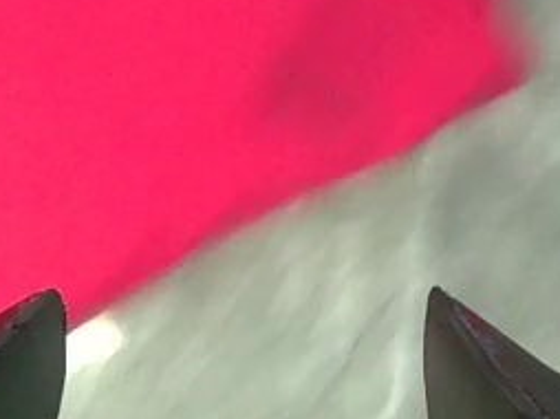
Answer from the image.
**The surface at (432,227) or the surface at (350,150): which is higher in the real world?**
It's the surface at (350,150).

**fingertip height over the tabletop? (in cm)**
I'd estimate 18.5 centimetres.

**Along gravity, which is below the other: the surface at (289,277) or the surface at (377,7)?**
It's the surface at (289,277).

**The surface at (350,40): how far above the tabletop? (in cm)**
Its height is 3.8 centimetres.

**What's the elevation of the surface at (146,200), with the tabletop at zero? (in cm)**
Its height is 3.7 centimetres.

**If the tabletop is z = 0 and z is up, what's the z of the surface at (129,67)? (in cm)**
It's 4.2 centimetres up.

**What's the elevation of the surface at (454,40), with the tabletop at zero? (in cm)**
It's 3.2 centimetres up.

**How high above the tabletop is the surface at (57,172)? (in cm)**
Its height is 4.0 centimetres.

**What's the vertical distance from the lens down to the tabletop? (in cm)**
The camera is at 33.4 centimetres.

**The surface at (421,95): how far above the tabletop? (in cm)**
Its height is 2.9 centimetres.

